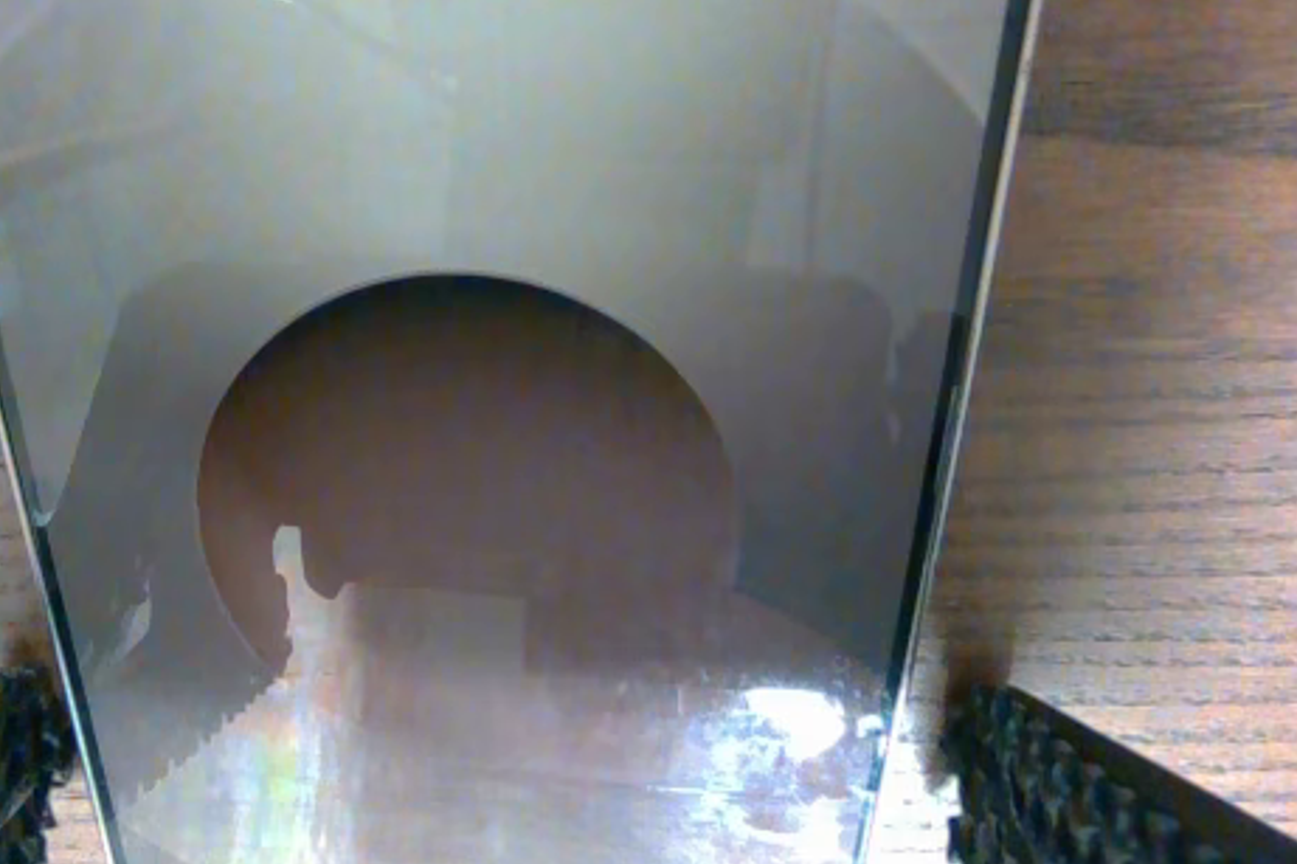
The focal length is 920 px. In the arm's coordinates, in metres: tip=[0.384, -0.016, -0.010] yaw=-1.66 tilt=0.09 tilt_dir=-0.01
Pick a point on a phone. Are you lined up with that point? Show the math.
Phone: at (474, 198)
Going straight down, the gripper lands at: (518, 732)
Error right in the picture: about -0.003 m
Error up in the picture: about 0.056 m
Picture right, in the arm's axes = (cos(yaw), sin(yaw)) = (cos(-1.66), sin(-1.66)) = (-0.089, -0.996)
Picture up, in the arm's axes = (-sin(yaw), cos(yaw)) = (0.996, -0.089)
Move = error right * picture right + error up * picture up = -0.003 * (-0.089, -0.996) + 0.056 * (0.996, -0.089) = (0.056, -0.002) m
New position = tip + move = (0.384, -0.016) + (0.056, -0.002) = (0.440, -0.018) m
Distance to move = sqrt(0.056^2 + (-0.002)^2) = 0.056 m
Lined up (within 0.02 m)? 0.056 >= 0.02, so no
